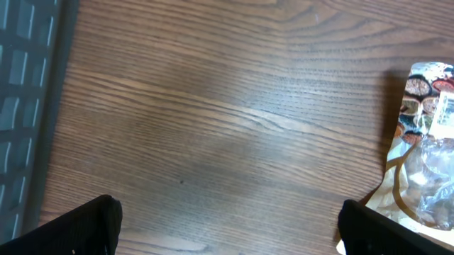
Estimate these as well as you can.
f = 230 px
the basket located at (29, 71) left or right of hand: Left.
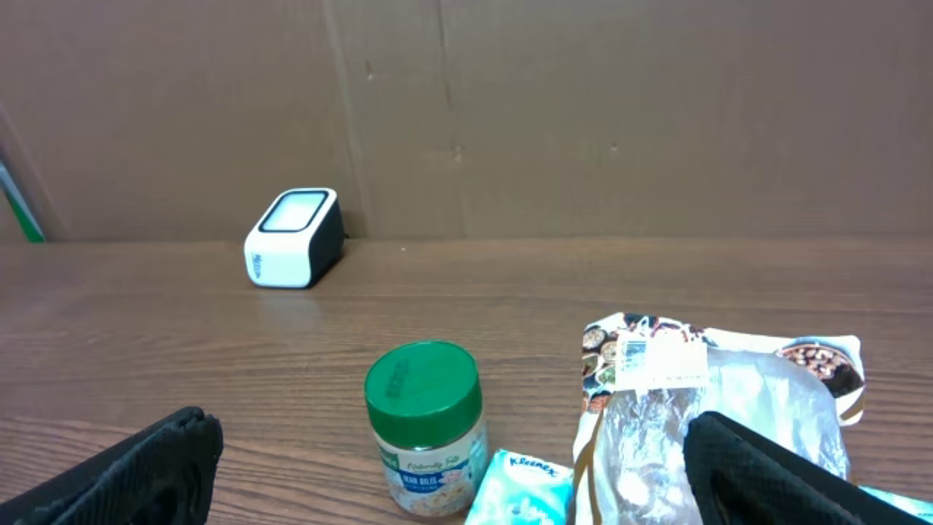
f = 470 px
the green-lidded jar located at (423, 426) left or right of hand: Left.
